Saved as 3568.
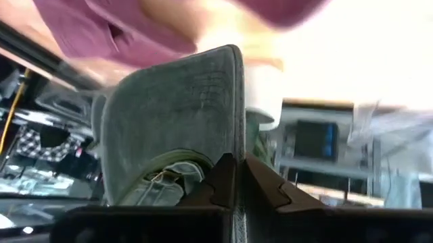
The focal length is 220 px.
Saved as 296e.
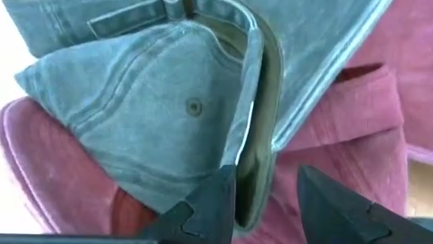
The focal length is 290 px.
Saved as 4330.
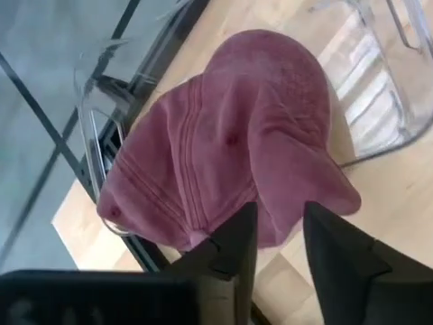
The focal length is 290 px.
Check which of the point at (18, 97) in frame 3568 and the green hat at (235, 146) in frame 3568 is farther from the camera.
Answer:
The point at (18, 97) in frame 3568
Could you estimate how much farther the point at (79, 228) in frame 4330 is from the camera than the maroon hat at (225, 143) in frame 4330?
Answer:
Around 24.7 cm
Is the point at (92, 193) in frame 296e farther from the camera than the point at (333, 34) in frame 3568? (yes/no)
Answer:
No
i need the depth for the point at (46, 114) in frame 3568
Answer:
Around 155.8 cm
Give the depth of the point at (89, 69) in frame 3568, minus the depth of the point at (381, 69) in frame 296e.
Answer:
34.2 cm
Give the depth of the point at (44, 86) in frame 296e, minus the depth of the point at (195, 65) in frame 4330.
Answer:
-17.2 cm
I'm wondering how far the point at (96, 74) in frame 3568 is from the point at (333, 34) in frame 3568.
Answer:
Around 48.8 cm
